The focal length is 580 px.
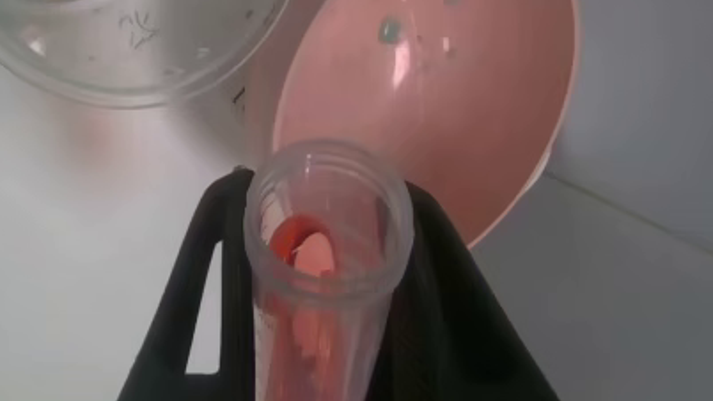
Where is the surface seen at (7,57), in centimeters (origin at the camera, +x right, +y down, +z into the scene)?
(-12.6, -5.2, 19.3)

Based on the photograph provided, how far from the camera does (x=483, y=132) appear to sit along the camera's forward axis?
299mm

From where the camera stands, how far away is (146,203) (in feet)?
0.827

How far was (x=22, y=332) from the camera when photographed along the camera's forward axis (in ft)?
0.791

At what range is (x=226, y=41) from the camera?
24.3 centimetres

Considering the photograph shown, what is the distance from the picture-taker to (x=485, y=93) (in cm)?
29.7

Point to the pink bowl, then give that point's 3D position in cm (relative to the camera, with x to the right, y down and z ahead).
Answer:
[451, 55], at (4.5, -7.1, 29.5)

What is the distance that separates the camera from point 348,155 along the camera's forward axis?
0.117 metres

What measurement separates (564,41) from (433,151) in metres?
0.077

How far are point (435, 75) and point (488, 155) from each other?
48mm

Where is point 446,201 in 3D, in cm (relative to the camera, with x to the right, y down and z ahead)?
(4.3, 0.1, 29.6)

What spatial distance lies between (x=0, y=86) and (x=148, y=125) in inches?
2.34

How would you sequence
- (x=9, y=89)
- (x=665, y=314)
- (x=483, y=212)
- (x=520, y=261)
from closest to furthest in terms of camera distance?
(x=9, y=89)
(x=483, y=212)
(x=665, y=314)
(x=520, y=261)

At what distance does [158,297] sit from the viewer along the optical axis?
0.278 m

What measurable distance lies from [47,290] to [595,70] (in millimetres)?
319

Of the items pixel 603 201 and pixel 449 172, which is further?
pixel 603 201

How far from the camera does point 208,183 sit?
26.7 cm

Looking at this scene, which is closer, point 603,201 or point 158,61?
point 158,61
